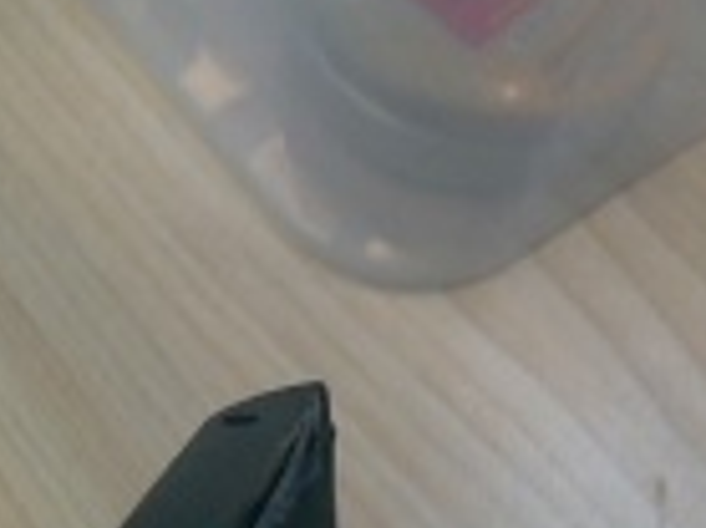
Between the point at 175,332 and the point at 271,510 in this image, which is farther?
the point at 175,332

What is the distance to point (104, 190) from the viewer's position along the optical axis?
20.0cm

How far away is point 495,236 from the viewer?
0.194 m

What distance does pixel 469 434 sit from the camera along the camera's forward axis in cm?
18.3

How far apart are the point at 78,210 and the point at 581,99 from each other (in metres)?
0.087

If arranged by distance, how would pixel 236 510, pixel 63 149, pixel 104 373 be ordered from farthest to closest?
pixel 63 149 > pixel 104 373 > pixel 236 510

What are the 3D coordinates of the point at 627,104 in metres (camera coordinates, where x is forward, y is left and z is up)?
(0.182, -0.046, 0.027)

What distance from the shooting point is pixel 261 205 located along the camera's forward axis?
0.202m

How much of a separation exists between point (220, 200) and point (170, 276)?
0.057ft

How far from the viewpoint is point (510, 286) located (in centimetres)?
19.9

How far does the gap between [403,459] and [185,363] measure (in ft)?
0.127

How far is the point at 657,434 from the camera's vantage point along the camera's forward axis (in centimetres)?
18.6

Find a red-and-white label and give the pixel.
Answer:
[490, 27]

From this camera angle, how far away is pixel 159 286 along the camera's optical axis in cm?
19.2

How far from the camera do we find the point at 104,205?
7.82 inches

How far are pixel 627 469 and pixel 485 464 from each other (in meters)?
0.025

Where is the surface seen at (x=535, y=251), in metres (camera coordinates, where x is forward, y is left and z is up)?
(0.203, -0.034, 0.002)
